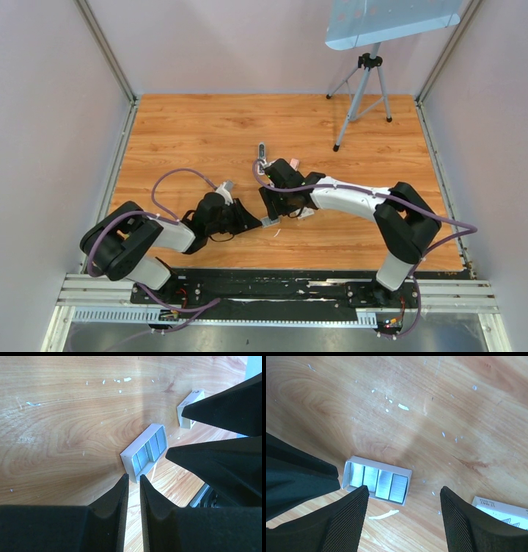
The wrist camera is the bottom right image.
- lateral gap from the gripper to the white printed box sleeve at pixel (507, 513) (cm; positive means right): 8
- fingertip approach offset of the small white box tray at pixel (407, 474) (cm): 2
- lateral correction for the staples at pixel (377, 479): left
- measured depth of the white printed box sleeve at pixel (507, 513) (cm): 16
